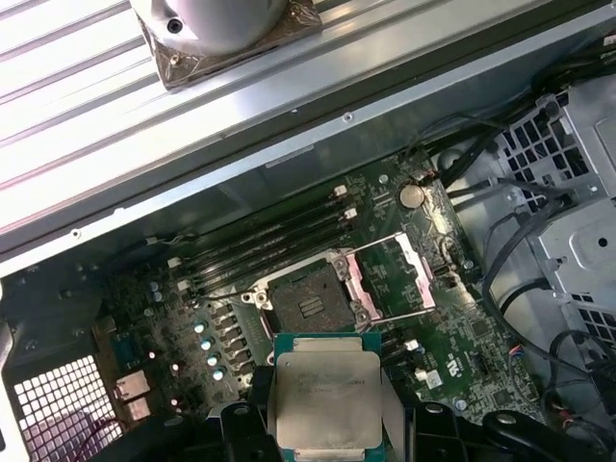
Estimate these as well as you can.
Figure out the depth difference between pixel 449,303 and the closer pixel 540,84
[a] 2.3 centimeters
[b] 4.3 centimeters
b
Figure out the depth difference between the cpu cover at 397,279 and the closer pixel 150,235
[a] 0.4 centimeters
[b] 4.3 centimeters
[c] 2.0 centimeters
[d] 0.9 centimeters
b
Estimate, in the real 3D scene, the distance from the cpu cover at 397,279 to pixel 410,219.
[a] 2.5 centimeters
[b] 5.1 centimeters
[c] 1.2 centimeters
b
distance from camera to pixel 191,325?
[a] 32.0 centimeters
[b] 3.7 centimeters
[c] 15.5 centimeters
[d] 7.5 centimeters
a
Measure the straight-line distance from pixel 418,180 to pixel 449,303.
[a] 7.3 centimeters
[b] 5.0 centimeters
[c] 15.5 centimeters
[d] 10.6 centimeters
d
Give me the direct distance from pixel 191,325 to pixel 401,199.
[a] 7.2 centimeters
[b] 12.2 centimeters
[c] 34.8 centimeters
[d] 20.6 centimeters
d
Can you tell how far pixel 401,199 is from the camera?
[a] 17.7 centimeters
[b] 9.8 centimeters
[c] 31.9 centimeters
c
Check whether the distance from the camera to pixel 410,219 is below 13 centimeters.
[a] Yes
[b] No
b
